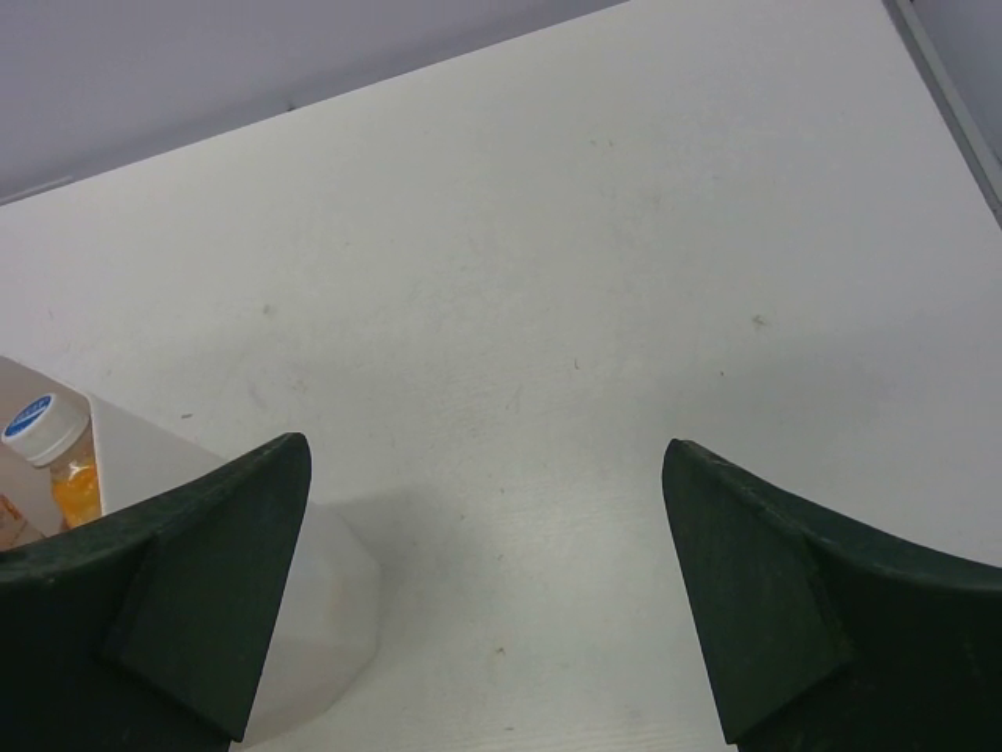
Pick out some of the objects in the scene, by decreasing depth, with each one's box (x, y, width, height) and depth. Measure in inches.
- white bin: [0, 357, 379, 392]; 14.6 in
- orange bottle with white cap: [2, 393, 100, 135]; 11.0 in

